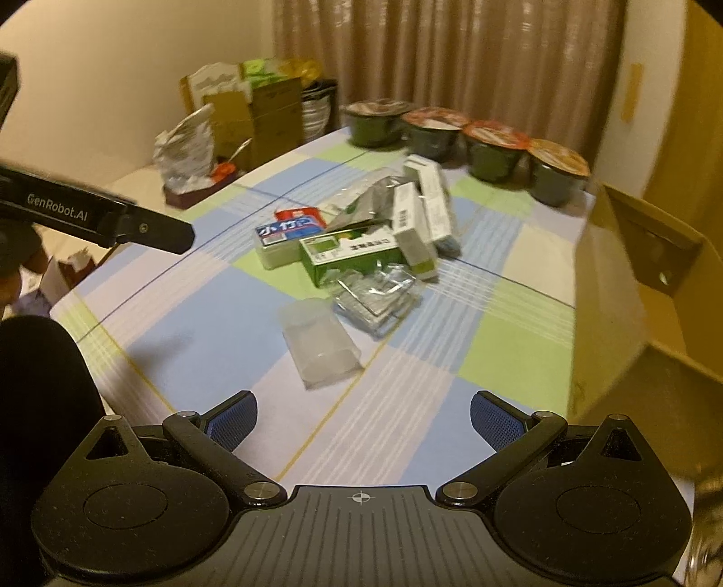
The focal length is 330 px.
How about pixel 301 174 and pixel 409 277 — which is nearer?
pixel 409 277

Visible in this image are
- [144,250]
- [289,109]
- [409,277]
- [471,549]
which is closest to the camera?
[471,549]

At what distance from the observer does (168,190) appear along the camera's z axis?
104.5cm

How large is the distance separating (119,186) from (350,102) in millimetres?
1254

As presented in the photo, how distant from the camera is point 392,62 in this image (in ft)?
4.291

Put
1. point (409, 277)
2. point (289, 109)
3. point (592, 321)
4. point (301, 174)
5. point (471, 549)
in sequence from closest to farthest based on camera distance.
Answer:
1. point (471, 549)
2. point (592, 321)
3. point (409, 277)
4. point (301, 174)
5. point (289, 109)

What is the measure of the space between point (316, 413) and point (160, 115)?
1.821 meters

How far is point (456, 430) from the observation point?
0.257 metres

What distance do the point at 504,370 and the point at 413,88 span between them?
154.1 cm

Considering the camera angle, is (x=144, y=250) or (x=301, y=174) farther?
(x=301, y=174)

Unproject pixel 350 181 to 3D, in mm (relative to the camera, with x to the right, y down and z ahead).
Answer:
(-16, -233, 565)

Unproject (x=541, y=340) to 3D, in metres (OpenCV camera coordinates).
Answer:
(0.195, 0.029, 0.327)

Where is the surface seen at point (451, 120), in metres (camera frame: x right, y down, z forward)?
(0.192, -0.404, 0.610)

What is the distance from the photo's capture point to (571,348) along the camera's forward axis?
0.318 meters

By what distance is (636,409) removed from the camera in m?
0.186

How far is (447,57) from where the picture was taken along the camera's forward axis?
1185 mm

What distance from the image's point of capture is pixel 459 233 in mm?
461

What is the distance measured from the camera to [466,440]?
251 mm

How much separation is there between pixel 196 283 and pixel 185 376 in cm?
13.2

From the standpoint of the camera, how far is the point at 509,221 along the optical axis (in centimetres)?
49.6

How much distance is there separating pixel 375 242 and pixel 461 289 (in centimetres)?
11.2

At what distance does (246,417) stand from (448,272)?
334 millimetres
